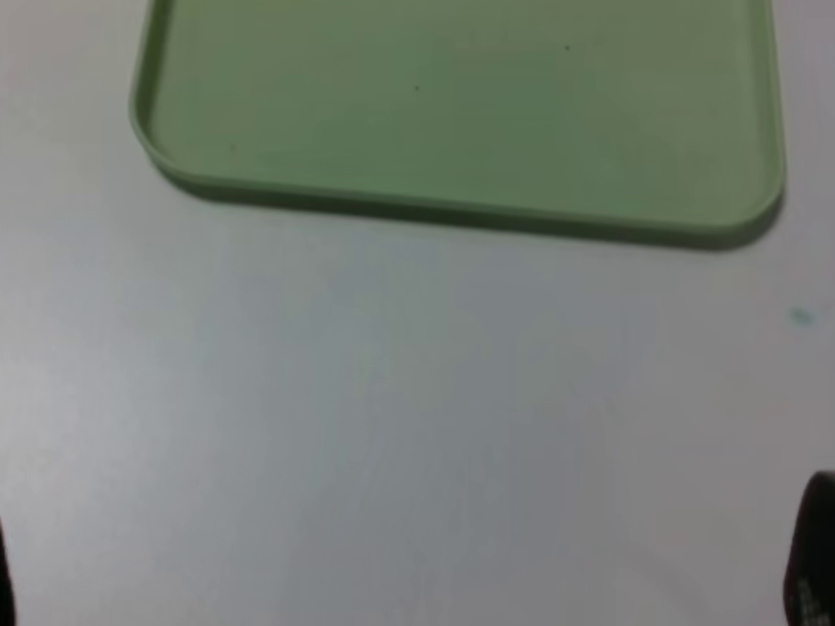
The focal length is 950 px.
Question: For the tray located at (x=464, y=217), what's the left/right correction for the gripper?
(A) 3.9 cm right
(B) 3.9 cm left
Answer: (A)

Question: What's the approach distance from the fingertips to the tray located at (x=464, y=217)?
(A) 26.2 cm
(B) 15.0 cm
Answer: (A)

